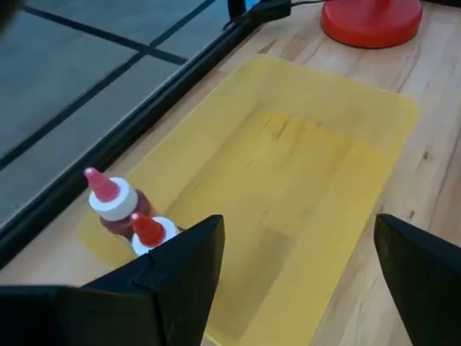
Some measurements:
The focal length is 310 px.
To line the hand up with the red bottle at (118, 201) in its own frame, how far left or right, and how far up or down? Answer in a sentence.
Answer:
Move the gripper 11 centimeters to the left and 3 centimeters down.
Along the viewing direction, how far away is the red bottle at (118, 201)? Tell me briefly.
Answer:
Close to 20 centimeters.
